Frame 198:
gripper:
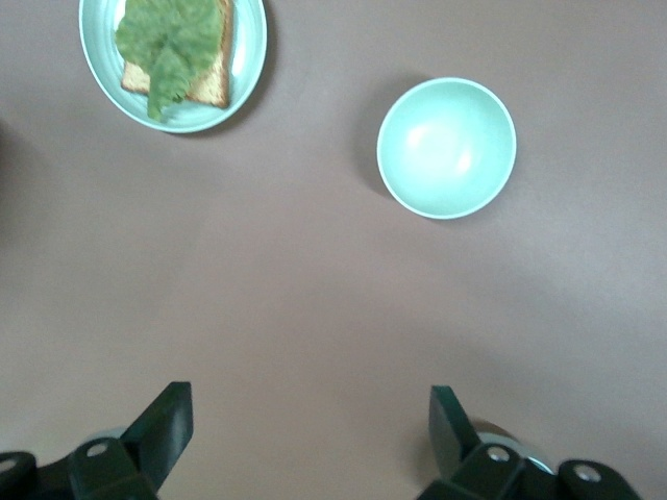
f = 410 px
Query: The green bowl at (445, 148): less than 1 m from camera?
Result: yes
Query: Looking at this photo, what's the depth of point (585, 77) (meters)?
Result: 0.423 m
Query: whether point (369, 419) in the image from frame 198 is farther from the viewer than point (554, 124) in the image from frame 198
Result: yes
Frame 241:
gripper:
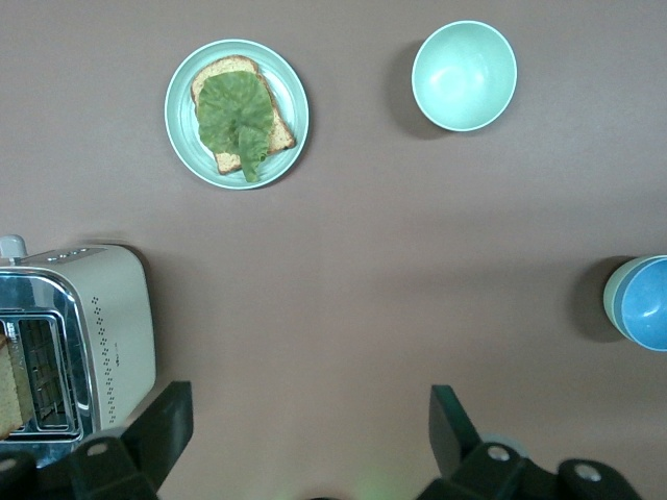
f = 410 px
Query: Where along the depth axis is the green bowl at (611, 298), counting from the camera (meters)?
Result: 0.592 m
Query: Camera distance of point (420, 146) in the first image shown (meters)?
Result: 0.440 m
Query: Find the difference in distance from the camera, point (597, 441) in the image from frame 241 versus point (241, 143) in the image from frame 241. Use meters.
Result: 0.128 m
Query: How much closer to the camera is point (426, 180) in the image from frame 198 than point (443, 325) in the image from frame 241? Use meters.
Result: 0.193 m
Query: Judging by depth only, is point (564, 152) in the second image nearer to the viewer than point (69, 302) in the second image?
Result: no
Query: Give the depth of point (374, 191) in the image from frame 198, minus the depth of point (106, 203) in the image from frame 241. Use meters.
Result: -0.138 m
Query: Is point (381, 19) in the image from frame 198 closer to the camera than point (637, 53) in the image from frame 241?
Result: yes
